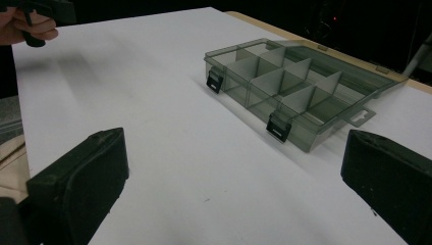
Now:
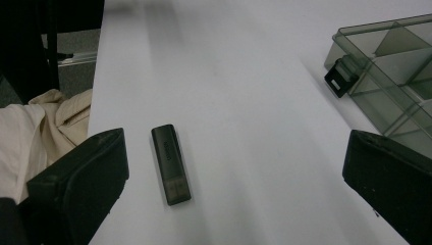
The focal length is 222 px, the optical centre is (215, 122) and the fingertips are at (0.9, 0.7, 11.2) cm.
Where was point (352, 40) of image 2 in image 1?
[215, 59]
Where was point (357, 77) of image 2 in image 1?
[221, 77]
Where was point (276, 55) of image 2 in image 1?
[173, 77]
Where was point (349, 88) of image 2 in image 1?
[220, 85]
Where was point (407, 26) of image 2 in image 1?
[245, 48]
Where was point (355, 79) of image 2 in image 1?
[221, 79]
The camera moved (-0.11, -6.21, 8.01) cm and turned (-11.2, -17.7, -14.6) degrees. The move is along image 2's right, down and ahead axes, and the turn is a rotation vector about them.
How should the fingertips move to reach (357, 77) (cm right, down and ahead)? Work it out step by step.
Same point in image 1: (221, 77)
Lens distortion: small
With the camera's turn undone = (221, 77) rotated by (11.2, 17.7, 14.6) degrees = (314, 37)
Shift in x = 314 - 357 = -43 px
Pixels from centre = 314 - 215 = 99 px
Depth = (focal length · move right - pixels from centre · move ahead) / shift = (222 · (-0.11) - 99 · 8.01) / (-43) = (-24.42 - 792.99) / (-43) = -817.41 / (-43) = 19.0 cm
Right of the camera = (x - centre x) · depth / focal length = (357 - 215) · 19.0 / 222 = 12.2 cm
Down from the camera = (y - centre y) · depth / focal length = (77 - 122) · 19.0 / 222 = -3.9 cm
From the fingertips = (right, down, depth) - fingertips = (12.2, -3.9, 19.0) - (0.9, 0.7, 11.2) = (11.3, -4.6, 7.8) cm
Would closing now pinch that exact spot? no
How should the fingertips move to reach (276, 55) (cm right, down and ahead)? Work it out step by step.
Same point in image 1: (173, 77)
Lens distortion: small
With the camera's turn undone = (173, 77) rotated by (11.2, 17.7, 14.6) degrees = (261, 29)
Shift in y = 29 - 55 = -26 px
Pixels from centre = 29 - 122 = -93 px
Depth = (focal length · move down - pixels from centre · move ahead) / shift = (222 · (-6.21) - (-93) · 8.01) / (-26) = (-1378.62 - (-744.93)) / (-26) = -633.69 / (-26) = 24.4 cm
Right of the camera = (x - centre x) · depth / focal length = (276 - 215) · 24.4 / 222 = 6.7 cm
Down from the camera = (y - centre y) · depth / focal length = (55 - 122) · 24.4 / 222 = -7.4 cm
From the fingertips = (right, down, depth) - fingertips = (6.7, -7.4, 24.4) - (0.9, 0.7, 11.2) = (5.8, -8.1, 13.2) cm
Would closing now pinch that exact spot? no
